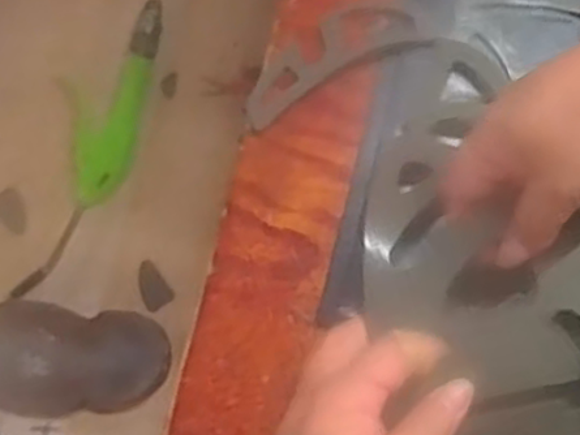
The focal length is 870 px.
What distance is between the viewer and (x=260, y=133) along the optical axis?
47.1cm

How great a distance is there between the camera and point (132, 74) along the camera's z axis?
76.6cm

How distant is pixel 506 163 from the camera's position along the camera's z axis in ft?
1.135

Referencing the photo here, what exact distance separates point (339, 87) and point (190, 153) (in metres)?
0.310

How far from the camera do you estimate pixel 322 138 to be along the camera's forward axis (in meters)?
0.462

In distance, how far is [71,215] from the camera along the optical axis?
75.1 centimetres

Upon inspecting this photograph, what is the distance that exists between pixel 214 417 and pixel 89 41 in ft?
1.541

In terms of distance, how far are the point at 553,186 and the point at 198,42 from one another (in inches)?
19.43

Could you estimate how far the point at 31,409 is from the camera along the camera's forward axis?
2.375 ft

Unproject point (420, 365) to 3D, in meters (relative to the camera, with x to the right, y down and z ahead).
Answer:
(0.055, 0.062, 0.357)

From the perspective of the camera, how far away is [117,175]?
74.7 centimetres

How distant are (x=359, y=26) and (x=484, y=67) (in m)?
0.075

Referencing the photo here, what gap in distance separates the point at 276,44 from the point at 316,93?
1.47 inches

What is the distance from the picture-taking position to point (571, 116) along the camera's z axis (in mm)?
314

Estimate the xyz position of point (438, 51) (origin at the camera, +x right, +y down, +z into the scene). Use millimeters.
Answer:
(79, -88, 453)

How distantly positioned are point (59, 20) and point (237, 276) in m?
0.440

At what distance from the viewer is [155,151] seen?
0.755 m

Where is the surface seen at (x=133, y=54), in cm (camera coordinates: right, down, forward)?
(-13.3, -14.2, 76.9)
